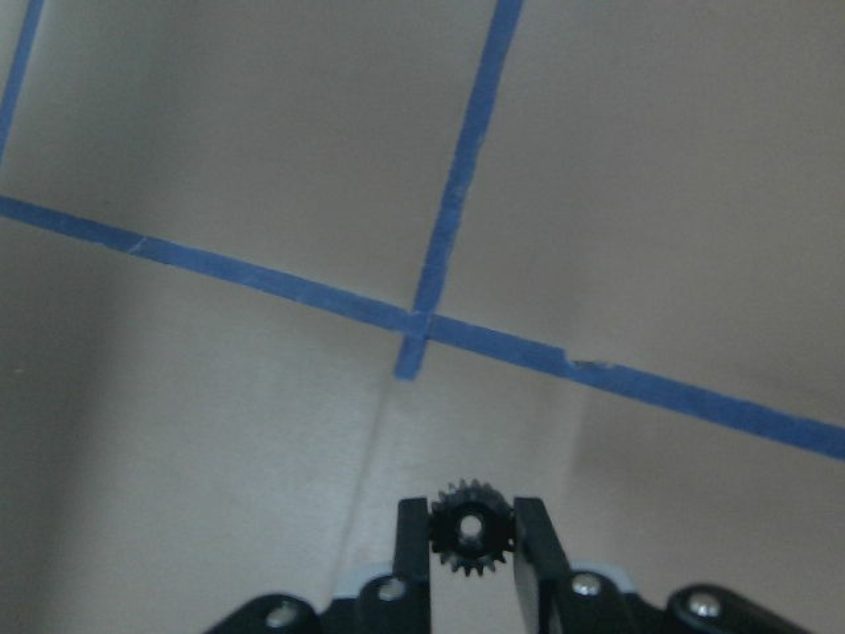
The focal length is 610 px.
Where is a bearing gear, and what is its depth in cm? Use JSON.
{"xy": [470, 515], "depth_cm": 14.8}
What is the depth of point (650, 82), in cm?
21.3
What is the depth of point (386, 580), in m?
0.118
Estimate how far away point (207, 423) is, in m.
0.259
